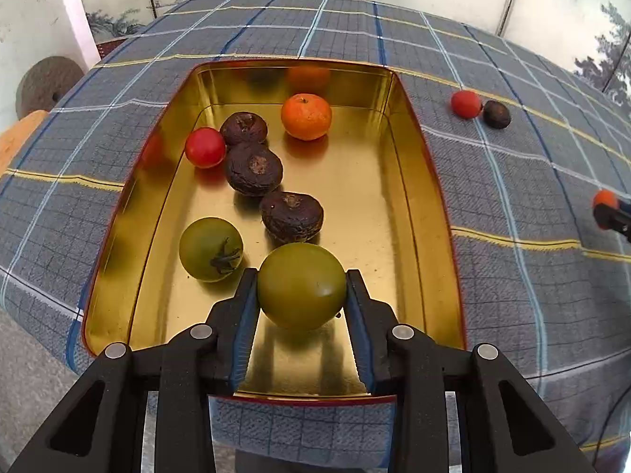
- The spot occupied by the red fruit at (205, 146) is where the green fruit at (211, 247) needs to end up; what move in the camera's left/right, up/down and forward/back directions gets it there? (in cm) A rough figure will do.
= left by 2, up by 6 and forward by 5
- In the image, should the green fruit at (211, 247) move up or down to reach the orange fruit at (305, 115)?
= up
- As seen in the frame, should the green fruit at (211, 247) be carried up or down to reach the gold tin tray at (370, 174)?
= up
